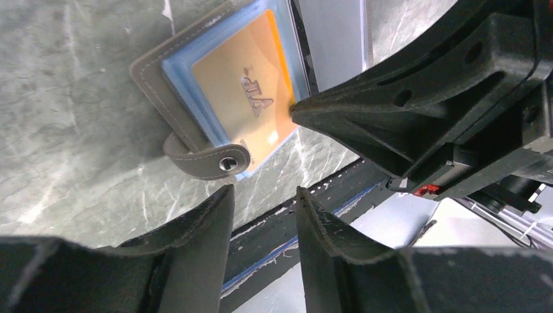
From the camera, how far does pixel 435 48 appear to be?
0.12m

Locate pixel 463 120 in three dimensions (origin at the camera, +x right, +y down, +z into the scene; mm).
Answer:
(74, -15, 110)

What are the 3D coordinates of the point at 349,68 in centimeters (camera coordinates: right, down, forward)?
(5.6, -6.8, 21.4)

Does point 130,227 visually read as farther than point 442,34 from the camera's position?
Yes

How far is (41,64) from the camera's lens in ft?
0.34

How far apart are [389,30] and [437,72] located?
0.479 feet

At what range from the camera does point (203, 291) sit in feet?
0.28

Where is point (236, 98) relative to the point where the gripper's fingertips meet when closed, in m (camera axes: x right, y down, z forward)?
(-0.015, -0.050, 0.004)

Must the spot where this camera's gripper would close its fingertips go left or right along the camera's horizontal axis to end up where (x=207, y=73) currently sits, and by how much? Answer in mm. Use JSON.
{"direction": "left", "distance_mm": 27}

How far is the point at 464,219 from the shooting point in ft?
2.93

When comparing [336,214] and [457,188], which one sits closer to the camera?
[457,188]

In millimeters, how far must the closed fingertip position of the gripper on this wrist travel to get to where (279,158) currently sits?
81

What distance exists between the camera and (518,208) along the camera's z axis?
32.9 centimetres

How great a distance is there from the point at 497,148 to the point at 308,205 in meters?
0.08

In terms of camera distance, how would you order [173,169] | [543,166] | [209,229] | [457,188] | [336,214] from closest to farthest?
[209,229]
[543,166]
[457,188]
[173,169]
[336,214]

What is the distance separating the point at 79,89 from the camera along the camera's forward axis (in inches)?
4.61

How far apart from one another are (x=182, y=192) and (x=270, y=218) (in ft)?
0.34

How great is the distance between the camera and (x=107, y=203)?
15.2cm

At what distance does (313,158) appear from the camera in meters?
0.26

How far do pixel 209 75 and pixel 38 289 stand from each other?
120 mm

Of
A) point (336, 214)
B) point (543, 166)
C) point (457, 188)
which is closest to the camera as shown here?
point (543, 166)

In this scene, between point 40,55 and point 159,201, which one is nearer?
point 40,55

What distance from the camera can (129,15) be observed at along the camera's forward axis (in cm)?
11.5

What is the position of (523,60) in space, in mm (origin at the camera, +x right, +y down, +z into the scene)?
(74, -29, 83)

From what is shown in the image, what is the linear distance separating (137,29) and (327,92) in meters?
0.10

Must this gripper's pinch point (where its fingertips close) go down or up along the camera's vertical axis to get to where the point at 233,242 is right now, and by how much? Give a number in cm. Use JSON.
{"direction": "down", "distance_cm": 5.6}

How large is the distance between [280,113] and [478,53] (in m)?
0.11
